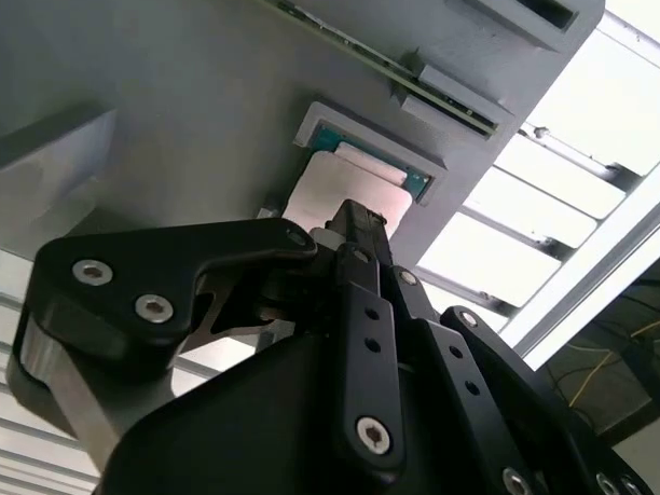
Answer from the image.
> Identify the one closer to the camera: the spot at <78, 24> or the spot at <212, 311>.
It looks like the spot at <212, 311> is nearer.
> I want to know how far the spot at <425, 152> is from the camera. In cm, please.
Close to 16.6 centimeters.
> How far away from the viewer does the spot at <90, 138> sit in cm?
The spot at <90, 138> sits about 15.9 centimeters away.
